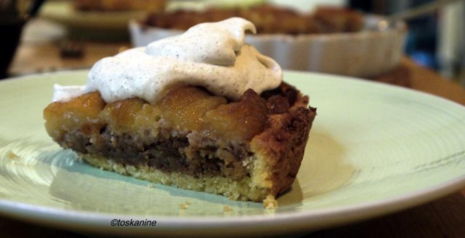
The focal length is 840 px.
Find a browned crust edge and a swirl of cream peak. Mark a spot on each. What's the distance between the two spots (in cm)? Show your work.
Browned crust edge: at (285, 144), depth ≈ 31.3 cm
Swirl of cream peak: at (183, 66), depth ≈ 33.7 cm
Difference across the image ≈ 5.0 cm
Depth difference = 33.7 − 31.3 = 2.4 cm
Distance = √(difference across the image² + depth difference²) = √(5.0² + 2.4²) = 5.5 cm
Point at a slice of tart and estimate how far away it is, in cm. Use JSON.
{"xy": [188, 114], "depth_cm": 32.5}
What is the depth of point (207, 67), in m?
0.338
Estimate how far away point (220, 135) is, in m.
0.318
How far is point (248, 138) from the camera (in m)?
0.311
